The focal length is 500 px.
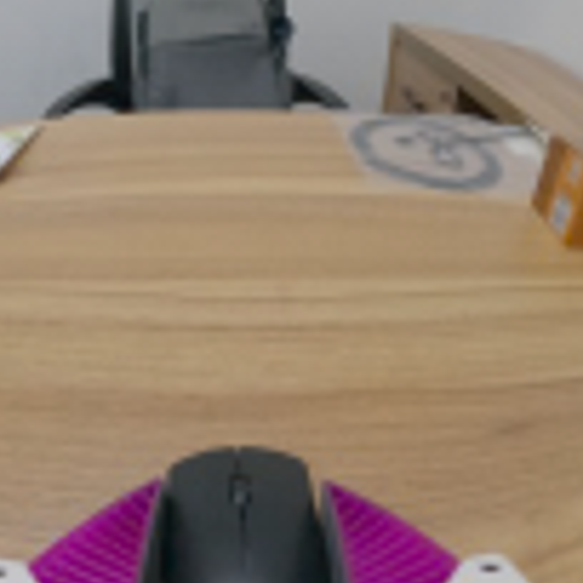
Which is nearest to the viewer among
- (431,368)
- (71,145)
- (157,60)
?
(431,368)

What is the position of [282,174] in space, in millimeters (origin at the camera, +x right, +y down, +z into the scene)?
(-6, -99, 415)

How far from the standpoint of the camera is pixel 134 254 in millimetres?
314

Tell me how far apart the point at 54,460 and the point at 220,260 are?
0.541ft

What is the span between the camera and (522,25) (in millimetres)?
1282

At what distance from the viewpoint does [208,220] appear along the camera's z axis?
13.84 inches

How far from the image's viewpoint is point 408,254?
0.343 m

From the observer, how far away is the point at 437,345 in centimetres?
27.7

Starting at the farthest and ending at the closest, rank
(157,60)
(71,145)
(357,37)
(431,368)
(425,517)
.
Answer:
(357,37), (157,60), (71,145), (431,368), (425,517)

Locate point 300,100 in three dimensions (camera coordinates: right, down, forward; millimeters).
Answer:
(25, -442, 1100)

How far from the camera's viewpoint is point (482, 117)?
88.1 cm

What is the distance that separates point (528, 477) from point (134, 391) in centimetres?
19.9

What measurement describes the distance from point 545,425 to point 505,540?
0.247ft

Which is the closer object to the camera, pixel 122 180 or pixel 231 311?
pixel 231 311

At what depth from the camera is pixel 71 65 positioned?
4.658 feet

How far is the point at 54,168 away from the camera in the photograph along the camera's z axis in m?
0.403

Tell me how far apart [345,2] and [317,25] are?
4.97 inches

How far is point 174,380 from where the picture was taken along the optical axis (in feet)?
0.789

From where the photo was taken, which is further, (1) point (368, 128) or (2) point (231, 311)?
(1) point (368, 128)

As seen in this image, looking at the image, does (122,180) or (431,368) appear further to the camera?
(122,180)

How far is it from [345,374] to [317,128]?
0.325m

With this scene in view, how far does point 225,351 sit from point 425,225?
0.197 metres

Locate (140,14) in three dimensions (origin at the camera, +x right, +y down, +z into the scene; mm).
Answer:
(-325, -625, 959)
